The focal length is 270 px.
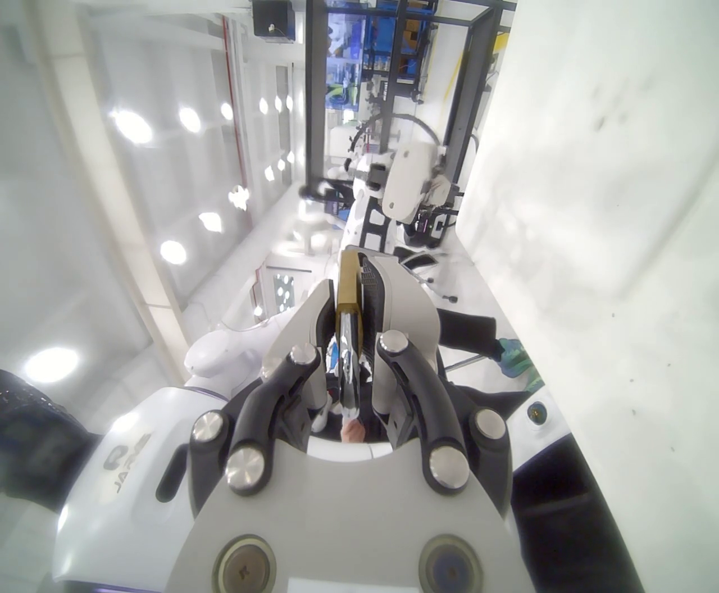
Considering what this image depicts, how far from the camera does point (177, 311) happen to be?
157.27 inches

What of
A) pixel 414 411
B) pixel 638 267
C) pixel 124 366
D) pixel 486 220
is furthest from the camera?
pixel 124 366

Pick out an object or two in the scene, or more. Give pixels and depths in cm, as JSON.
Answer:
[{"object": "padlock", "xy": [349, 283], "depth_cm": 10.9}]

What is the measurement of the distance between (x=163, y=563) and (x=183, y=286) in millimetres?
4809

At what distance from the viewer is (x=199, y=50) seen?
3.494 m

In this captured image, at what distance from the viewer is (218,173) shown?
4410 millimetres

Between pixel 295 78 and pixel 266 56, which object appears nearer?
pixel 266 56

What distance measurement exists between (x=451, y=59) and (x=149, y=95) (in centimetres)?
396.1

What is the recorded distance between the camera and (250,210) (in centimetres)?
519.3

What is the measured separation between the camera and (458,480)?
0.176 ft

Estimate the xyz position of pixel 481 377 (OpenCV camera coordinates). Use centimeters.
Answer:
(64.7, 47.1, 137.6)

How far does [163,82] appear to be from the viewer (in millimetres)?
3172

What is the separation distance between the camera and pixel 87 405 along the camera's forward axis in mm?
3283

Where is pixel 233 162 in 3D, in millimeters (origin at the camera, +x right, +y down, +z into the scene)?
(-2103, -2143, 4628)

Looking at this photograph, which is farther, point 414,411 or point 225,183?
point 225,183

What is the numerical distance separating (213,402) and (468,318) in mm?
964

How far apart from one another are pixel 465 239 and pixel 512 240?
0.513 feet

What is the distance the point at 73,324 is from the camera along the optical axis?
2.907 m
